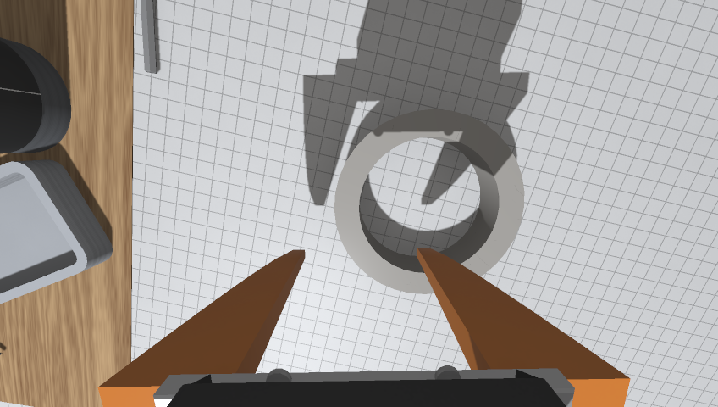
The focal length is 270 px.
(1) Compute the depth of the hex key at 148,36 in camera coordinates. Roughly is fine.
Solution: It's 15 cm away.
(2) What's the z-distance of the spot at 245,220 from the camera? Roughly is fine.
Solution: 18 cm.
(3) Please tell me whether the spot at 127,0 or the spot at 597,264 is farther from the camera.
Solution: the spot at 597,264
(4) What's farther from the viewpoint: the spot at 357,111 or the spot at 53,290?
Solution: I think the spot at 53,290.
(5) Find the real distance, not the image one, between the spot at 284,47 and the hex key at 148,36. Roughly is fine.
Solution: ~7 cm
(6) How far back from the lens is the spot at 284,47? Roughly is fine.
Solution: The spot at 284,47 sits about 15 cm away.
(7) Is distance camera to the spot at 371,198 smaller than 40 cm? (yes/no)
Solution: yes
